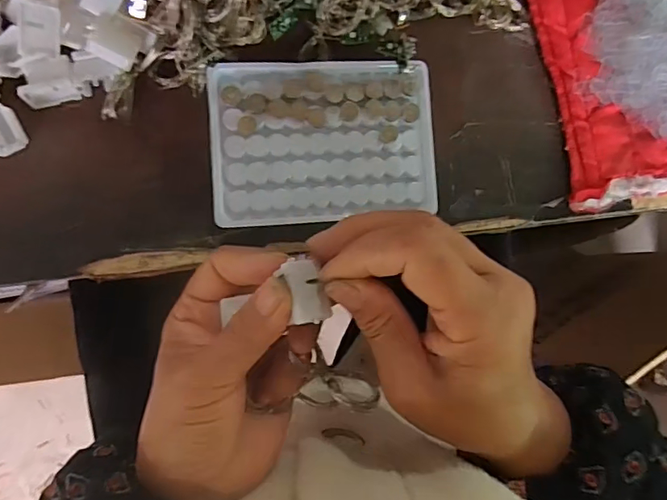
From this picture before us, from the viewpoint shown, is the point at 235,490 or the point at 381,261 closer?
the point at 381,261

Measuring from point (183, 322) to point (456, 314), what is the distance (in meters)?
0.133

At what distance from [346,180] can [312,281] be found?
0.099 meters

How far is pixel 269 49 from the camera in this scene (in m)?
0.307

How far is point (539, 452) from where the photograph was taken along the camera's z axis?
0.756 feet

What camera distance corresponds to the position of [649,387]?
98.7 centimetres

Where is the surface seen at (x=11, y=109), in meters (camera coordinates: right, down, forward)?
(-0.184, -0.081, 0.287)

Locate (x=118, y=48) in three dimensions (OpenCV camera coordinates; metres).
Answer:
(-0.120, -0.113, 0.282)

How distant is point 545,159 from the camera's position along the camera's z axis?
33.2cm

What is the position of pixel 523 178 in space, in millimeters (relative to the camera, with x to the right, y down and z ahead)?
(126, -47, 330)

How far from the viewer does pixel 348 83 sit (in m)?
0.299

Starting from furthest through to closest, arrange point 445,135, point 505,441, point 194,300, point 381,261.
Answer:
1. point 445,135
2. point 194,300
3. point 505,441
4. point 381,261

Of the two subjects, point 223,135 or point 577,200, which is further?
point 577,200

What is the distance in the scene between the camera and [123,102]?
0.295m

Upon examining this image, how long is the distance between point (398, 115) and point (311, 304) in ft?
0.474

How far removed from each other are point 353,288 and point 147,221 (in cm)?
15.5

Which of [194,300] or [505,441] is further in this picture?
[194,300]

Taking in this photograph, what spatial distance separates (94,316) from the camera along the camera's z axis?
0.430 meters

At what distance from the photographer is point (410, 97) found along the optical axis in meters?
0.303

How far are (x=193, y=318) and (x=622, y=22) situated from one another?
0.334 m

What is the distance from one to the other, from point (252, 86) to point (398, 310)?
16.3 cm

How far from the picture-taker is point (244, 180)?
11.48 inches

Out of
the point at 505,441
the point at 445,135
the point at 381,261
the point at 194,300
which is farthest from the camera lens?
the point at 445,135
